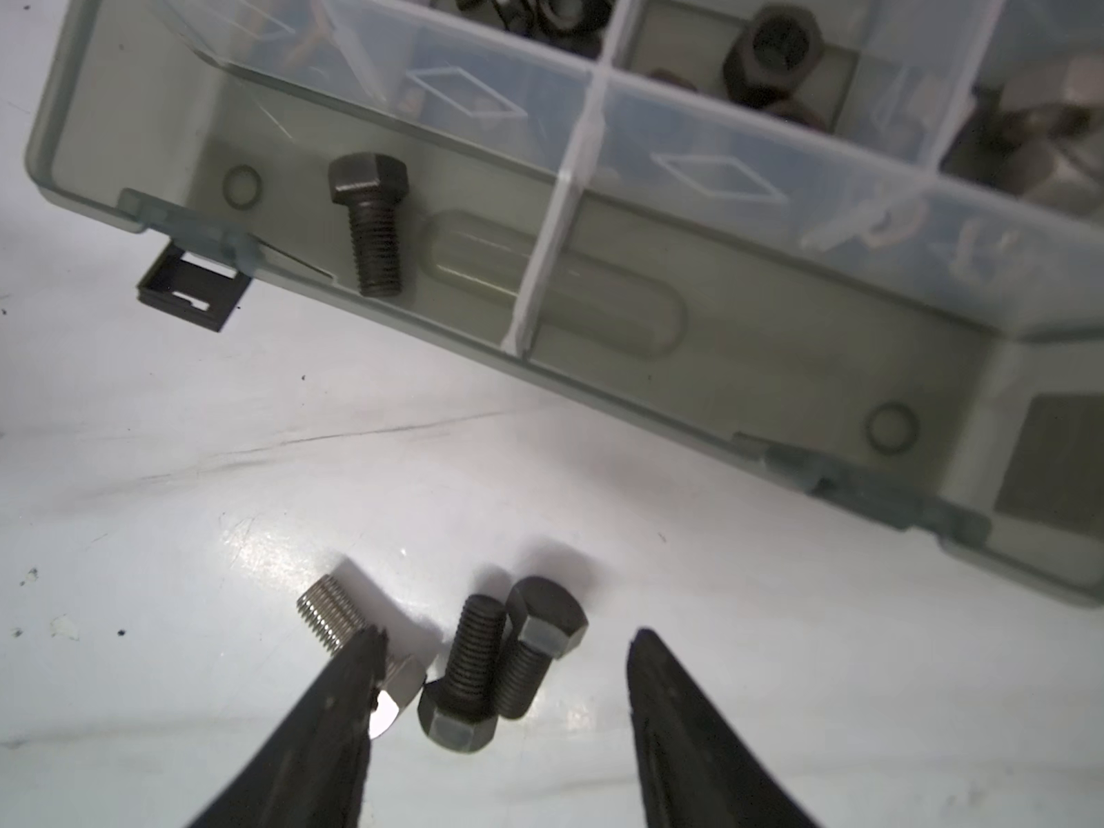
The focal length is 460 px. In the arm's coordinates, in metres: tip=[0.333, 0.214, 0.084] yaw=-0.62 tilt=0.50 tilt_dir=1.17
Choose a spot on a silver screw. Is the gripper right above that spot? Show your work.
Silver screw: at (325, 605)
Spot straight below the gripper: (519, 549)
Error right in the image: about -0.067 m
Error up in the image: about -0.017 m
Image right, in the arm's axes = (cos(yaw), sin(yaw)) = (cos(-0.62), sin(-0.62)) = (0.814, -0.581)
Image up, in the arm's axes = (-sin(yaw), cos(yaw)) = (0.581, 0.814)
Move = error right * image right + error up * image up = -0.067 * (0.814, -0.581) + (-0.017) * (0.581, 0.814) = (-0.064, 0.025) m
Goal = tip + move = (0.333, 0.214) + (-0.064, 0.025) = (0.269, 0.239) m
Length of the move = sqrt((-0.064)^2 + 0.025^2) = 0.069 m
Lined up (within 0.02 m)? 0.069 >= 0.02, so no
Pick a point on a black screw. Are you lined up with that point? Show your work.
Black screw: at (366, 176)
Spot straight below the gripper: (519, 549)
Error right in the image: about -0.046 m
Error up in the image: about 0.114 m
Image right, in the arm's axes = (cos(yaw), sin(yaw)) = (cos(-0.62), sin(-0.62)) = (0.814, -0.581)
Image up, in the arm's axes = (-sin(yaw), cos(yaw)) = (0.581, 0.814)
Move = error right * image right + error up * image up = -0.046 * (0.814, -0.581) + 0.114 * (0.581, 0.814) = (0.029, 0.120) m
Goal = tip + move = (0.333, 0.214) + (0.029, 0.120) = (0.362, 0.334) m
Length of the move = sqrt(0.029^2 + 0.120^2) = 0.123 m
Lined up (within 0.02 m)? 0.123 >= 0.02, so no
